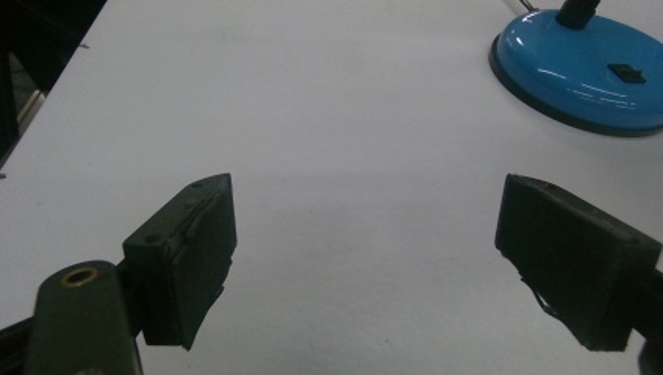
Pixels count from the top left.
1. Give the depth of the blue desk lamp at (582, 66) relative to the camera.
Around 0.244 m.
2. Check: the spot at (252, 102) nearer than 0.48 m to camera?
yes
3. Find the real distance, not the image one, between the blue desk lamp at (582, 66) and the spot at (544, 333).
Around 0.199 m, point to point.
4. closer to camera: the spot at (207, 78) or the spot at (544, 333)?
The spot at (544, 333) is closer.
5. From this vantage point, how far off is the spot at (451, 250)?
About 0.172 m.
